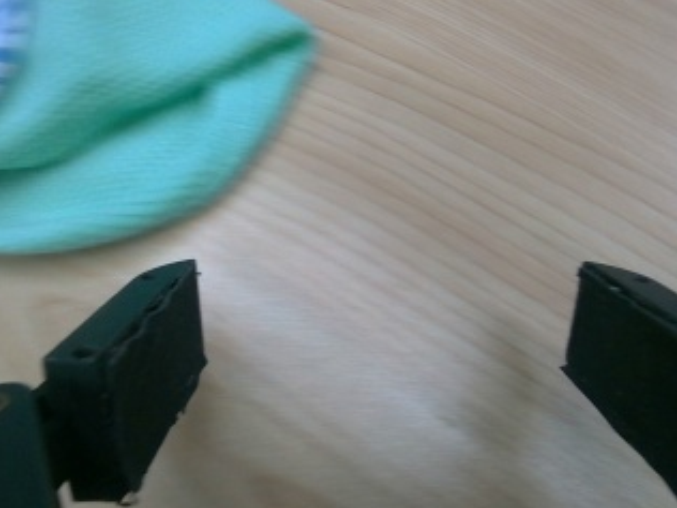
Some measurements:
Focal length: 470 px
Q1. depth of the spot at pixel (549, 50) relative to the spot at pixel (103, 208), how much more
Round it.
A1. 4 cm

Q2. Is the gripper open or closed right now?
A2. The gripper is open.

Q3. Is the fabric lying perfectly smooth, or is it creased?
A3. Creased, with soft folds

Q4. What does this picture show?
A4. A teal-green cloth lies on a light wood-grain surface, with the two dark jaws of a gripper reaching in from the left and right.

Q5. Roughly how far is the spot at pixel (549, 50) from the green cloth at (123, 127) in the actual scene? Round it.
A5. 14 cm

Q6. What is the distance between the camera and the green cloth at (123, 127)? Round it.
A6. 12 cm

